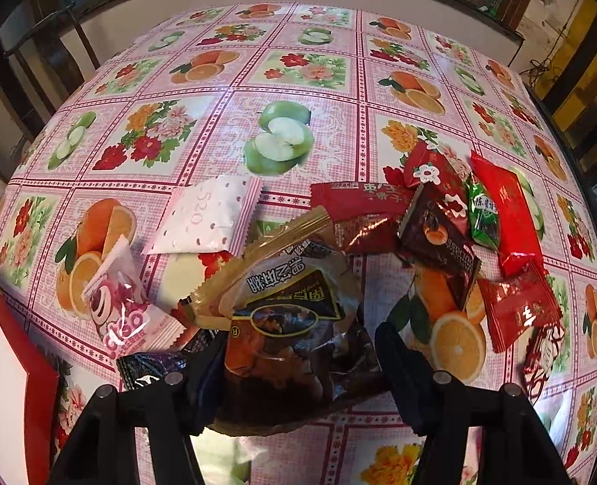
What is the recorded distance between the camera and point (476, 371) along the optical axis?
11.7 centimetres

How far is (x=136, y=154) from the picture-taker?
172mm

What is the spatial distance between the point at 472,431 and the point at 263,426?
0.451ft

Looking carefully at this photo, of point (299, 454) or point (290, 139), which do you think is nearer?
point (299, 454)

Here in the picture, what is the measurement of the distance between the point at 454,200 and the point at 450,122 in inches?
5.20

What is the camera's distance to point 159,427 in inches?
1.85

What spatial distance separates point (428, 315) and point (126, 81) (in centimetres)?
40.6

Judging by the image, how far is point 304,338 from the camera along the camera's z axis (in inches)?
3.43

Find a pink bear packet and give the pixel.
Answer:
[118, 304]

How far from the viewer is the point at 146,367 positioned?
0.319 ft

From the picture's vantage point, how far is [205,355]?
0.275 ft

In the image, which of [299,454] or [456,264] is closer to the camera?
[299,454]

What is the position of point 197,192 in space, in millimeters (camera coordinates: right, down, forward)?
(-67, -34, 157)

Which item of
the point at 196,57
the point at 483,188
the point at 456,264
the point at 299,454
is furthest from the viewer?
the point at 196,57

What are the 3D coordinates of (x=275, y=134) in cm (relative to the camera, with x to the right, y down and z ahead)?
(-1.8, -8.3, 18.2)

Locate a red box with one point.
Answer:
(38, 376)

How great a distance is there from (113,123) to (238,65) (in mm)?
148

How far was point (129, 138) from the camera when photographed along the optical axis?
18.1cm

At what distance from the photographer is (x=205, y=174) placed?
0.164 meters

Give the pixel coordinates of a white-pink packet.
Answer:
[208, 216]
